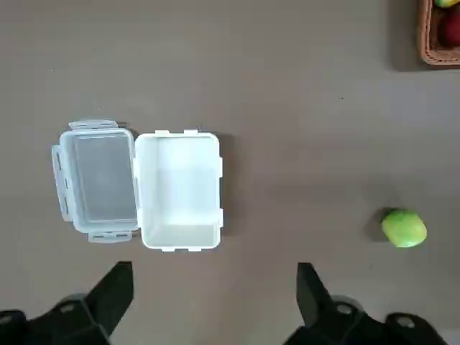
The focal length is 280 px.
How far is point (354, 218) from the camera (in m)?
0.630
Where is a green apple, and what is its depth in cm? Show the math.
Position in the image: (405, 229)
Opposite edges: (388, 239), (419, 218)
Size in pixels = √((419 − 388)² + (239 − 218)²) = 37 px
Real size ≈ 7.5 cm
Distance = focal length × real size ÷ size in pixels = 280 × 7.5 ÷ 37 = 56.8 cm
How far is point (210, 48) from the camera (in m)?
0.555
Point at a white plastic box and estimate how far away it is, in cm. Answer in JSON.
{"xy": [154, 183], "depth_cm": 58.5}
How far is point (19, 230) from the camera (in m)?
0.630
